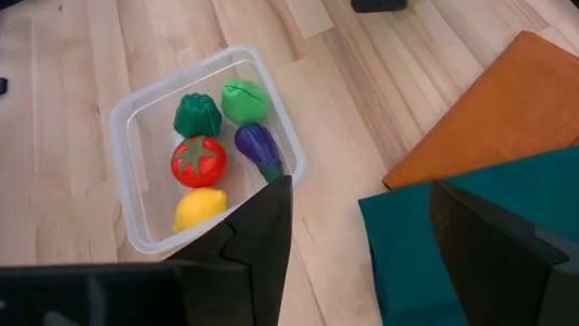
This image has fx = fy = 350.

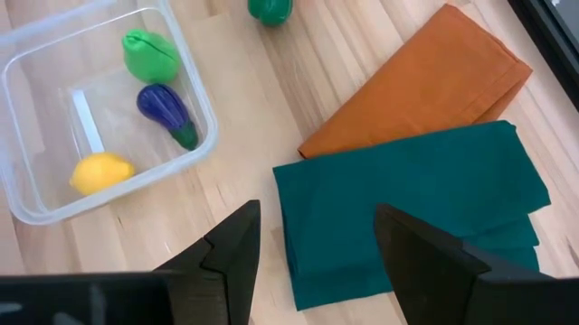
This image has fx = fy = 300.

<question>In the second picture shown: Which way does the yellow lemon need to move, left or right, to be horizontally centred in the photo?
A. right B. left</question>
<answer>A</answer>
